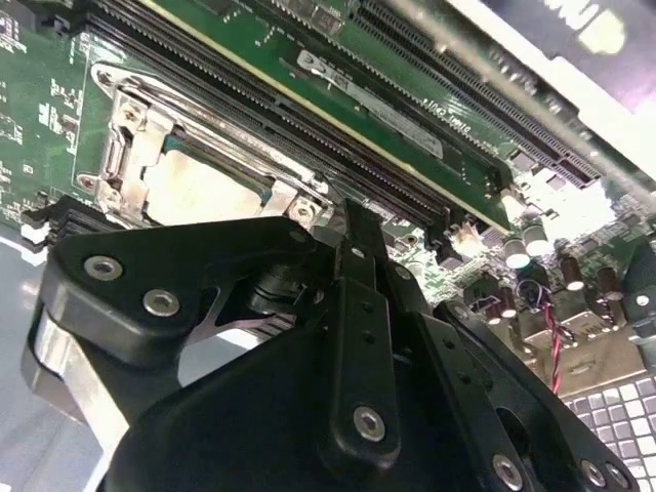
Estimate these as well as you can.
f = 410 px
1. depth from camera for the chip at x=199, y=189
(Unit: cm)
15.7 centimeters
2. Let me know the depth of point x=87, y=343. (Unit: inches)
2.8 inches
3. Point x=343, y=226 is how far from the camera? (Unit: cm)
14.1 centimeters
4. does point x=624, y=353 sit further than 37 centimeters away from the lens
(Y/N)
N
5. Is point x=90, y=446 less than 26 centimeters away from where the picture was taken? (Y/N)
Y
